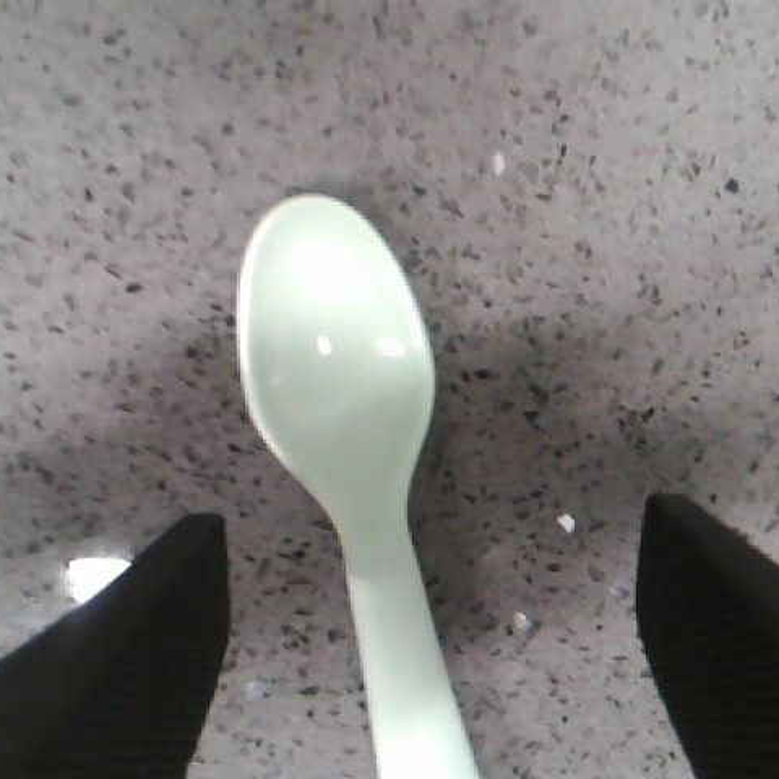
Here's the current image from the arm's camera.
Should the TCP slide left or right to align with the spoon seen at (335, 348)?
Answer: Left
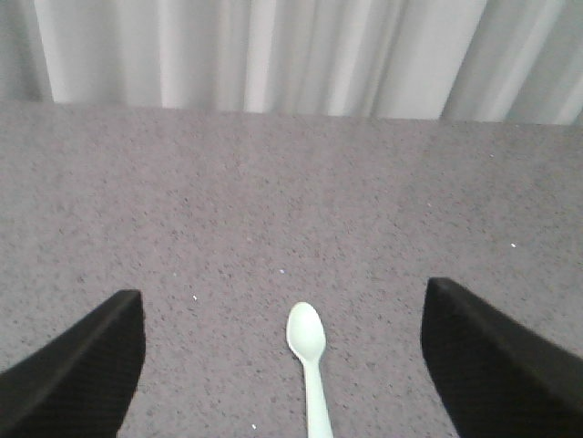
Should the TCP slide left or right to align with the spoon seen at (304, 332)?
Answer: Right
